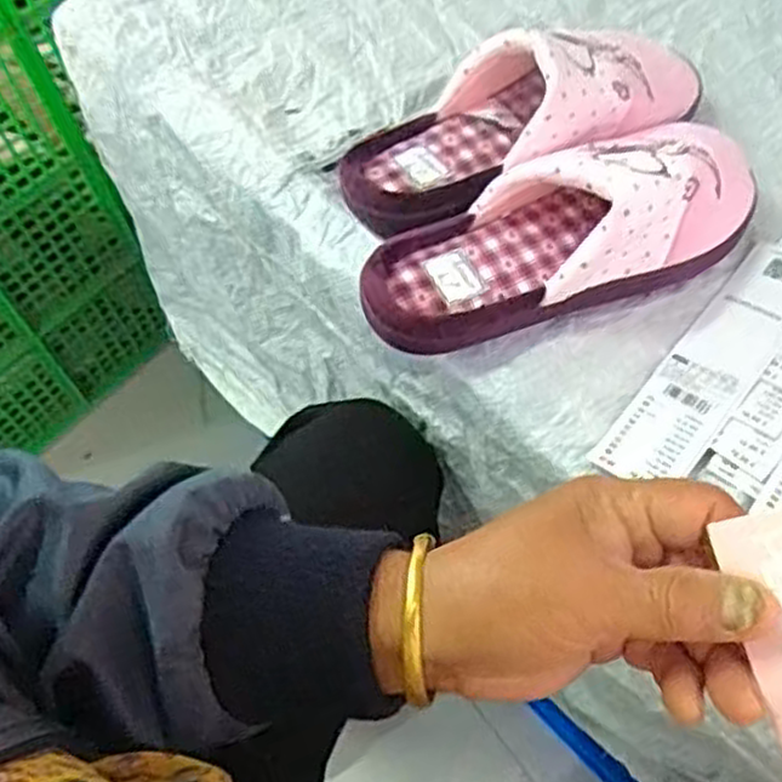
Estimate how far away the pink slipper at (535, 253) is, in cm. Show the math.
Opposite edges: (360, 299), (754, 179)
Real size parallel to the image plane ≈ 22.9 cm
Apparent size = √((754 − 360)² + (299 − 179)²) = 412 px
Focal length ≈ 840 px
Depth = focal length × real size ÷ apparent size = 840 × 22.9 ÷ 412 = 46.7 cm
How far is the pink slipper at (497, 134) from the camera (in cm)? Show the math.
Opposite edges: (342, 197), (683, 56)
Real size parallel to the image plane ≈ 22.6 cm
Apparent size = √((683 − 342)² + (197 − 56)²) = 369 px
Depth = focal length × real size ÷ apparent size = 840 × 22.6 ÷ 369 = 51.4 cm
